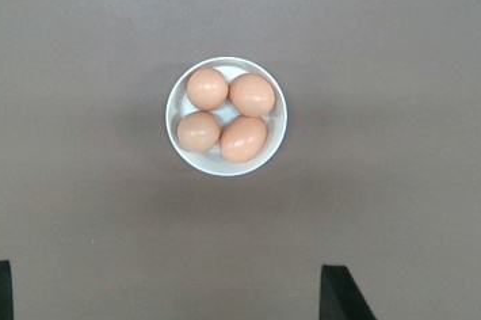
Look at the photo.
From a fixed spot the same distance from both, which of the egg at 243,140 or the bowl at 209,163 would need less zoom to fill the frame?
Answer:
the bowl
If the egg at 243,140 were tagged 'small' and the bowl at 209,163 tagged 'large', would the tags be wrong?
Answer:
no
